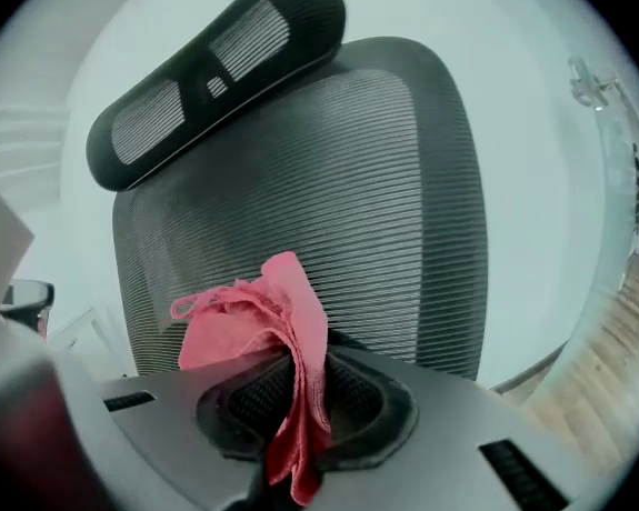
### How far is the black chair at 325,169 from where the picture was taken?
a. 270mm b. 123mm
b. 123mm

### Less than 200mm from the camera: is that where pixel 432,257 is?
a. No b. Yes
b. Yes

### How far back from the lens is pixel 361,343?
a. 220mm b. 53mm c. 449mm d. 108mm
d. 108mm

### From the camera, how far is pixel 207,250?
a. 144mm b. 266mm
a. 144mm

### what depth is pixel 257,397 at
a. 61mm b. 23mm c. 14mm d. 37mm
a. 61mm

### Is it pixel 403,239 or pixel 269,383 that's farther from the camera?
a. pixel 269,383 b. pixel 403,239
b. pixel 403,239

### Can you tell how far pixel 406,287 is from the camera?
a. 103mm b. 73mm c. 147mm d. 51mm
a. 103mm

